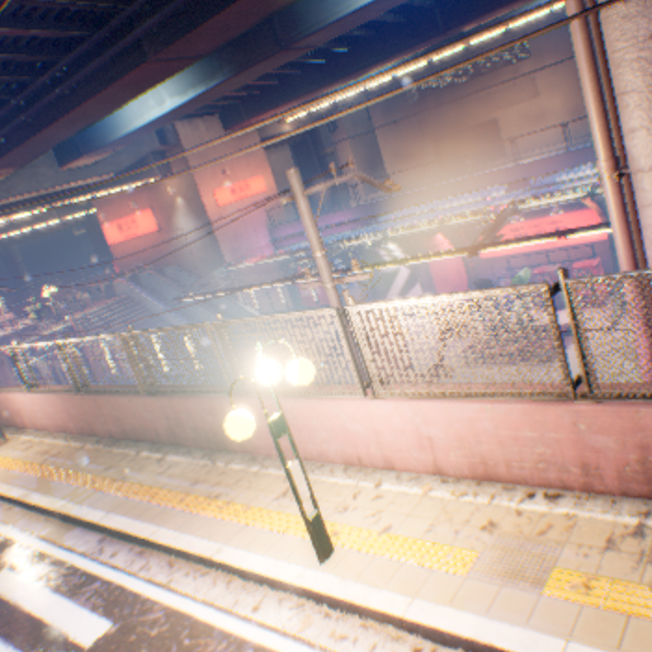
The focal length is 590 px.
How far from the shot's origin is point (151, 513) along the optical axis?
8.62 meters

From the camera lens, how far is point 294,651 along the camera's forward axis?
555 centimetres

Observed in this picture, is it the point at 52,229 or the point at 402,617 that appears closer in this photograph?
the point at 402,617

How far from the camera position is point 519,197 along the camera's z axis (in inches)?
731

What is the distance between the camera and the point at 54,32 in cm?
1544

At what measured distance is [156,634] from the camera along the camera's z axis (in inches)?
253

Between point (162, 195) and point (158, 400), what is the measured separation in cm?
3097

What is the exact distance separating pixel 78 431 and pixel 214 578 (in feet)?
24.4

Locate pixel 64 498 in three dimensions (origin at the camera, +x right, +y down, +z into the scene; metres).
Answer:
(-4.40, 2.90, 10.19)

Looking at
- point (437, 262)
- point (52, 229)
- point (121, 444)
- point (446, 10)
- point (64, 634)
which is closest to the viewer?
point (64, 634)

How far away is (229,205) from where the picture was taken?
37964 millimetres

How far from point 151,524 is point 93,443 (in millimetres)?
4797

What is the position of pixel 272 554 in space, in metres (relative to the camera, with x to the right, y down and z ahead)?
(-0.59, 2.55, 6.72)

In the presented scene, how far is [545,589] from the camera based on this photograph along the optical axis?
495 cm

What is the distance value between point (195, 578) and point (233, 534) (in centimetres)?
64

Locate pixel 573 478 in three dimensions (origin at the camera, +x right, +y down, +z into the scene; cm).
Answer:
(247, 151, 592)

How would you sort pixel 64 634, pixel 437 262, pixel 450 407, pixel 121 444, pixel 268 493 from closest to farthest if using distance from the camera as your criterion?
pixel 450 407, pixel 64 634, pixel 268 493, pixel 121 444, pixel 437 262

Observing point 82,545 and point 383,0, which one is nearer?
point 82,545

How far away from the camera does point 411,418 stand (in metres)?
6.95

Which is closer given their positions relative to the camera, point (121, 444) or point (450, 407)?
point (450, 407)

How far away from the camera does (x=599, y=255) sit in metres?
27.5

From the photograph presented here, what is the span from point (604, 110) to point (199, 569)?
23.0 ft

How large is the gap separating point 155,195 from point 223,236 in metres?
5.96
